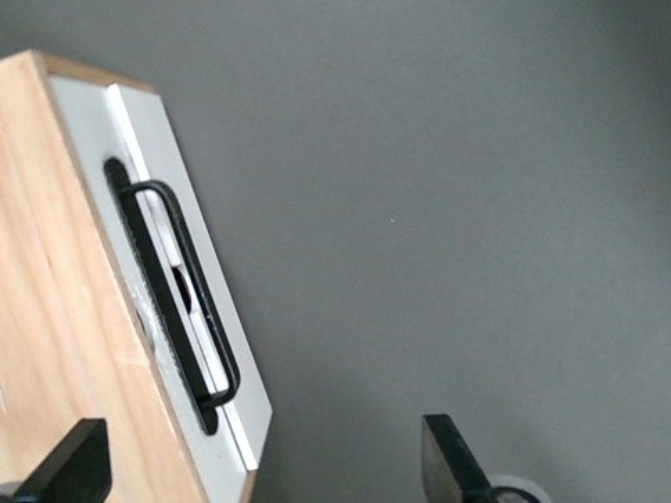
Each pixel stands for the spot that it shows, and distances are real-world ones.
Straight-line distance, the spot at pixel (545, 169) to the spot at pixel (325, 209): 21 cm.
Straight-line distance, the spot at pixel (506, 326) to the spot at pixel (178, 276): 32 cm.
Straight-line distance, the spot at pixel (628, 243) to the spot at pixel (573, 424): 19 cm.
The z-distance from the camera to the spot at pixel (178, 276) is 41 cm.
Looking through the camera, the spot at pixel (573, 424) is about 56 cm away.
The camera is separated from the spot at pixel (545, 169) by 51 cm.
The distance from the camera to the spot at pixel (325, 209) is 51 cm.
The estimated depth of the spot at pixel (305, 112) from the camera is 50 cm.
